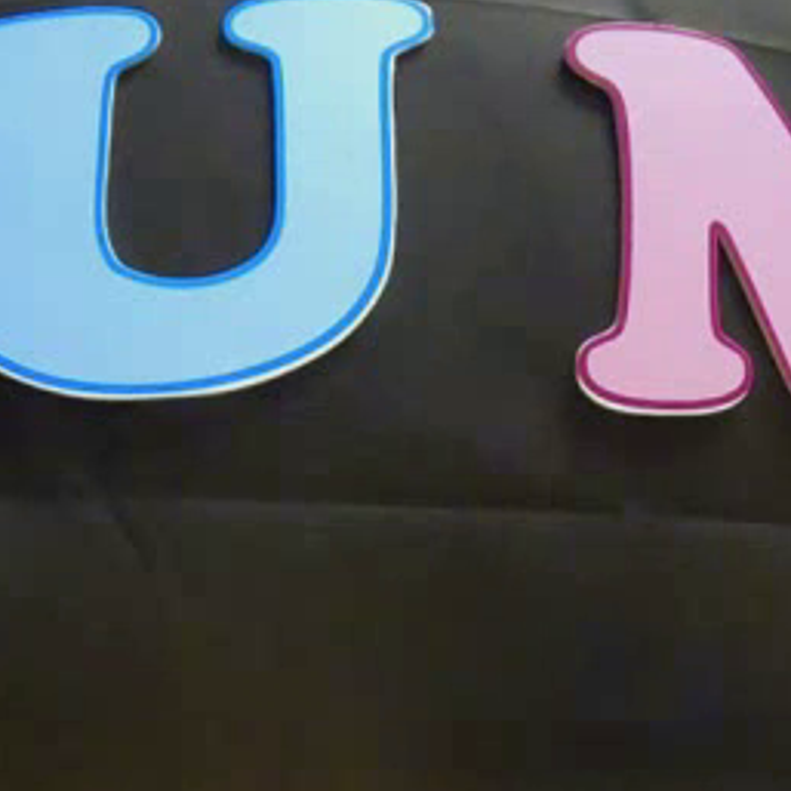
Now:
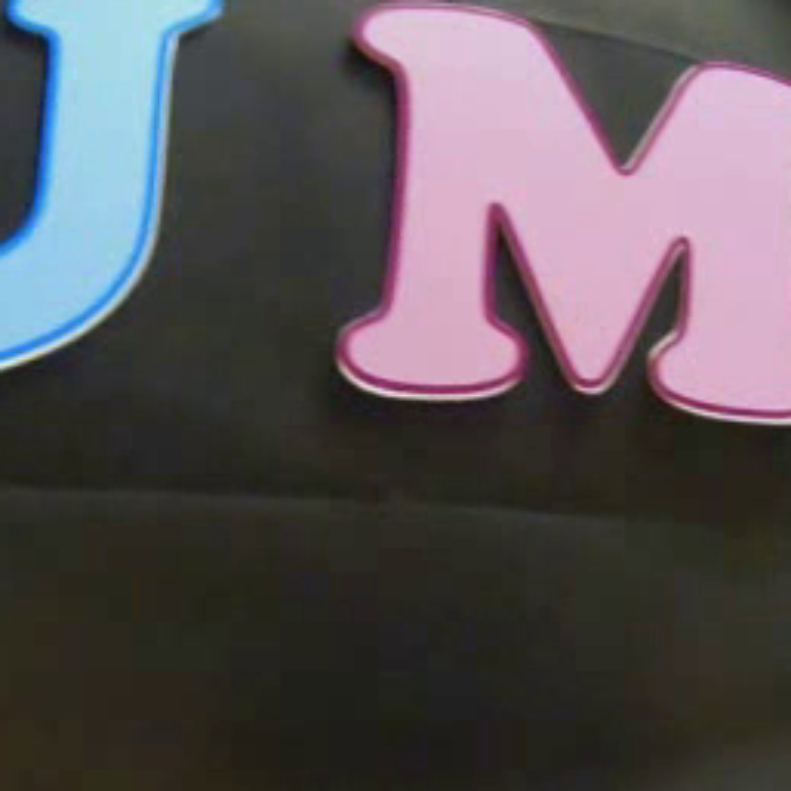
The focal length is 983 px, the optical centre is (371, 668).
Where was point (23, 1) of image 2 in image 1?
[236, 21]
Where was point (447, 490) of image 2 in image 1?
[680, 503]
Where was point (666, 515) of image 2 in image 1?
out of view
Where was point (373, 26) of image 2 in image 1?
[583, 46]
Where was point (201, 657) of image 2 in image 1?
[448, 667]
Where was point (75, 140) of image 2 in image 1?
[306, 159]
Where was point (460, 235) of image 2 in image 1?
[685, 253]
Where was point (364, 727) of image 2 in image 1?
[603, 736]
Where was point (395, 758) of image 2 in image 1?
[631, 767]
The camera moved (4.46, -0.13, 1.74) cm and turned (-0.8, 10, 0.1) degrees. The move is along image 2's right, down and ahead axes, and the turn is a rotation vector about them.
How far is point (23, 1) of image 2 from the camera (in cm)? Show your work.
Match in image 1: (236, 21)
Lens distortion: too large to triangulate
Depth by eye ≈ 45.8 cm
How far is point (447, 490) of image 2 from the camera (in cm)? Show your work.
Match in image 1: (680, 503)
Lens distortion: too large to triangulate
Depth by eye ≈ 61.0 cm
